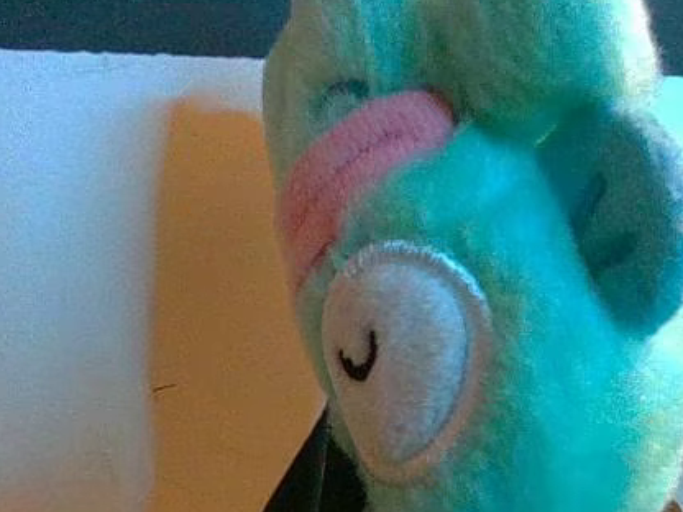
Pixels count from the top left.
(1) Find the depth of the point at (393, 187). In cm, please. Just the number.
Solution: 6.3
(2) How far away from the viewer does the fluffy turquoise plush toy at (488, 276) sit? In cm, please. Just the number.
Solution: 5.8
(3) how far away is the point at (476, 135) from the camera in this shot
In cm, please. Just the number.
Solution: 6.4
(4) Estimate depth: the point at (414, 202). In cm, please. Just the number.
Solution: 6.2
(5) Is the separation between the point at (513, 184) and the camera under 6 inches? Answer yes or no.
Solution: Yes
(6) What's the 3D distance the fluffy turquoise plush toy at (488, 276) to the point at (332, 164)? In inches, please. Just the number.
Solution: 0.8
